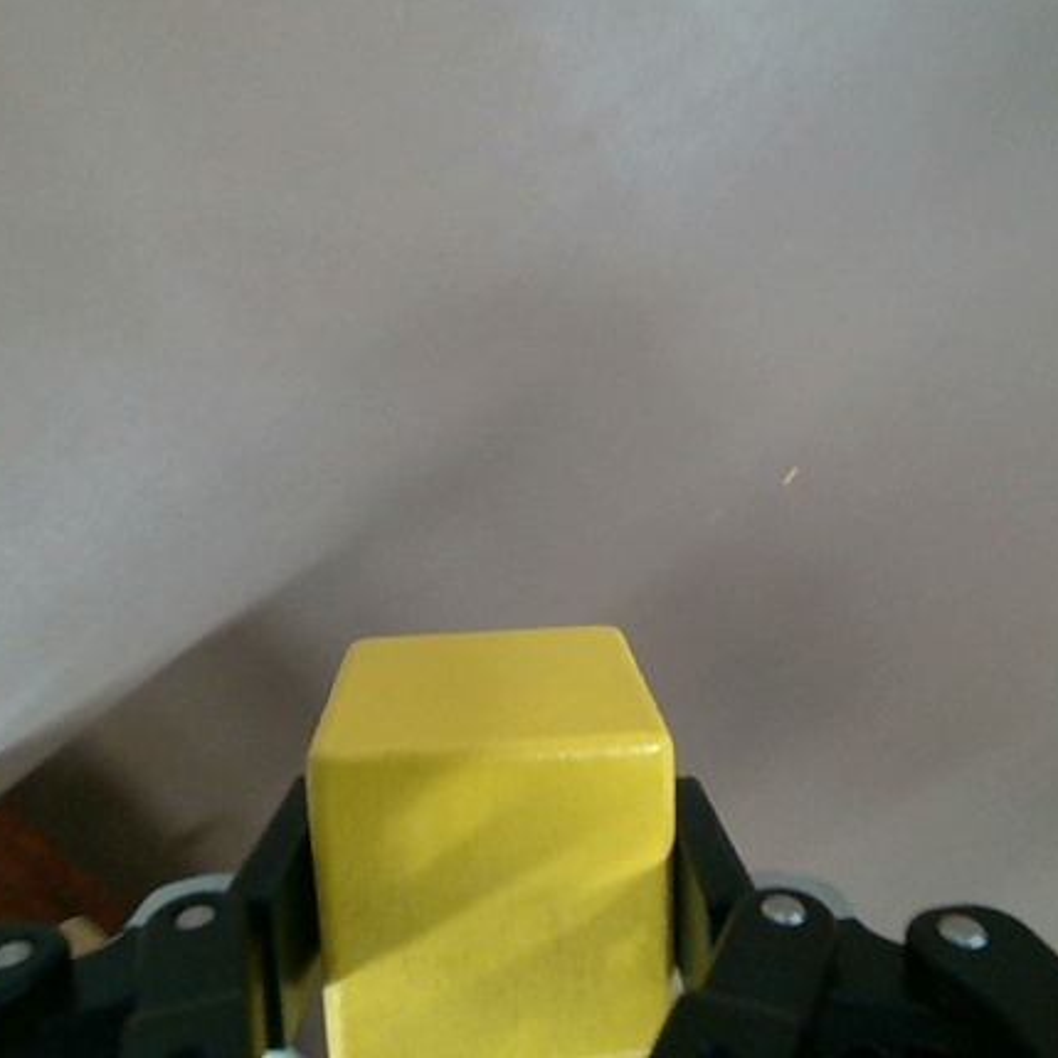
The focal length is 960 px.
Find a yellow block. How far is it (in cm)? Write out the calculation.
Position in the image: (489, 775)
Edges: (314, 843), (672, 843)
Size in the image = 672 - 314 = 358 px
Real size ~ 4.8 cm
Distance from the camera = focal length * real size / size in the image = 960 * 4.8 / 358 = 12.9 cm
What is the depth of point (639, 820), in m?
0.13
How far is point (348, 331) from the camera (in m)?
0.49
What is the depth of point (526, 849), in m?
0.12
